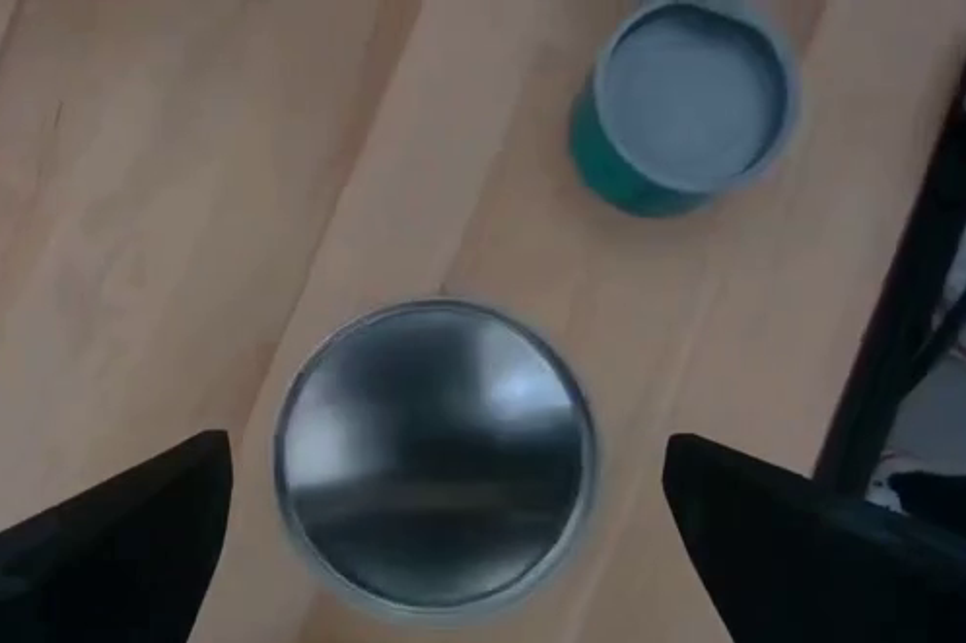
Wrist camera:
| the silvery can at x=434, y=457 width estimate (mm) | 66 |
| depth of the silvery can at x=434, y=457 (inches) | 5.1 |
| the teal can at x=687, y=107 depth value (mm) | 206 |
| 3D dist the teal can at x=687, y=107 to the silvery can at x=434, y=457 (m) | 0.155 |
